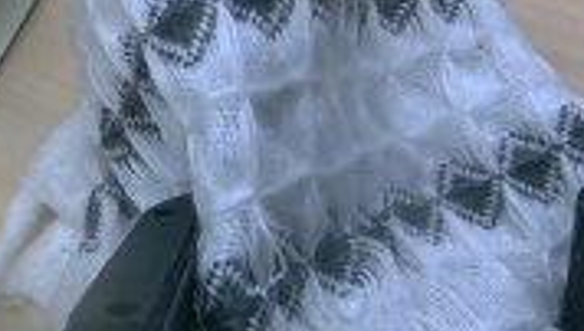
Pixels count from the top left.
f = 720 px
Give me the range from the camera to the spot at pixel [159, 273]. Tell me briefly.
Answer: 78 millimetres.
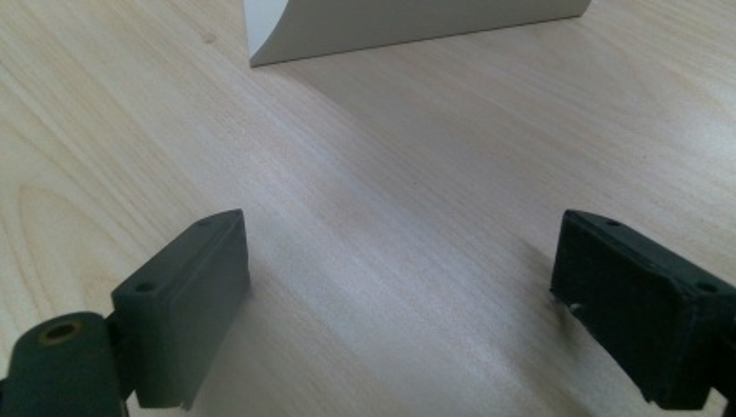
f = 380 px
Give me the range from the camera to the spot at pixel [252, 52]. Tell me briefly.
Answer: 141 millimetres.
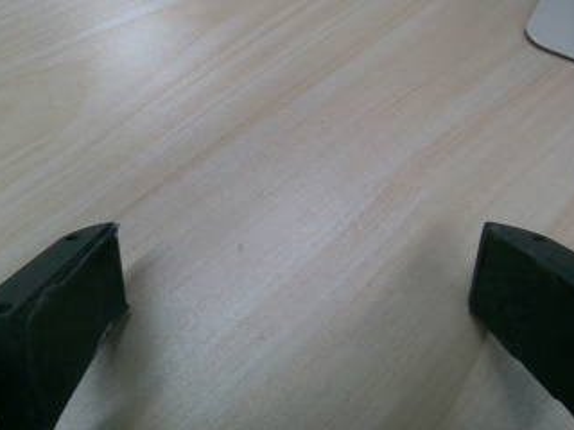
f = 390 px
Give me the range from the camera to the spot at pixel [530, 228]. Tell me briefly.
Answer: 119 millimetres.
